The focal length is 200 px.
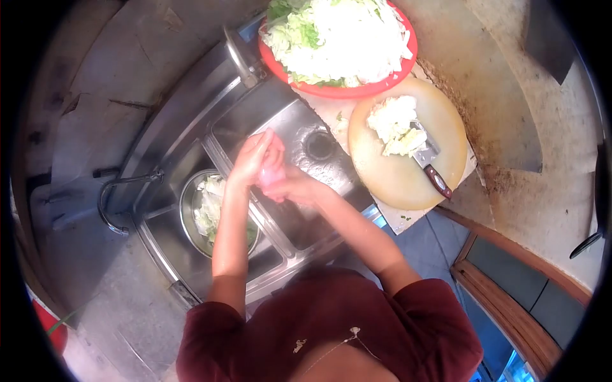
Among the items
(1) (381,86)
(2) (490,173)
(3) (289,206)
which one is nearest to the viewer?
(1) (381,86)

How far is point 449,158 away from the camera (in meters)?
0.417

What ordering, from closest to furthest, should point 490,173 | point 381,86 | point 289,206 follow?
point 381,86 → point 490,173 → point 289,206

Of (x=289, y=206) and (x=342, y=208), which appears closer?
(x=342, y=208)

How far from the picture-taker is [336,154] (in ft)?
2.506

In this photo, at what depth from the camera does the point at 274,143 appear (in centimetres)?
31.7

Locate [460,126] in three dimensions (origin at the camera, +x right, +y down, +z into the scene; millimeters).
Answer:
(412, -175, 404)

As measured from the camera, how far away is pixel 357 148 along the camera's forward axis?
1.439 ft

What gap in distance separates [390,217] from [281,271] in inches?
13.77

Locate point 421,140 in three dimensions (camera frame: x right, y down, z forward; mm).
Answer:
(249, -110, 382)

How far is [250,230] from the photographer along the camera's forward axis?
2.535ft

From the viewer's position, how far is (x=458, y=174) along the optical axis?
0.426 metres

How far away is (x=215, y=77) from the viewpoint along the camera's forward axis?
418mm

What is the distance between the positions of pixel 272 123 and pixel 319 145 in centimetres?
21.9

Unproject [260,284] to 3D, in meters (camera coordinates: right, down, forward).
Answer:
(-0.163, 0.306, 0.566)

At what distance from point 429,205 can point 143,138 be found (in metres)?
0.840

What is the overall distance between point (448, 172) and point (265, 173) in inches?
17.69

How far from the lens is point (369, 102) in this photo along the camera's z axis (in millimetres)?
423

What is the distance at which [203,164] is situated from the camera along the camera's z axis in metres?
0.682

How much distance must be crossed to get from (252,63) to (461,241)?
5.806 ft

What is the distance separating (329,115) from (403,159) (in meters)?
0.204

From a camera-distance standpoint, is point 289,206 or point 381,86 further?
point 289,206
